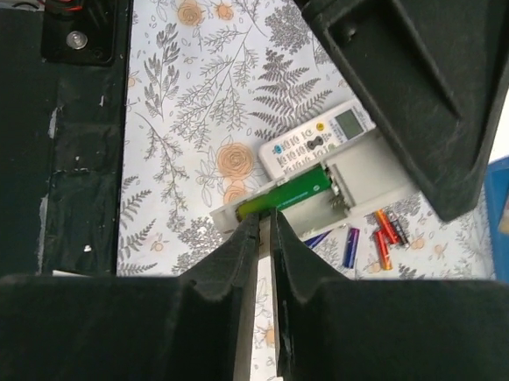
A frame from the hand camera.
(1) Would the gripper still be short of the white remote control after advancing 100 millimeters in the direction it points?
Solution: yes
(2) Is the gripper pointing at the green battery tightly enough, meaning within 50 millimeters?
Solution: yes
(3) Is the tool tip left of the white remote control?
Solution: yes
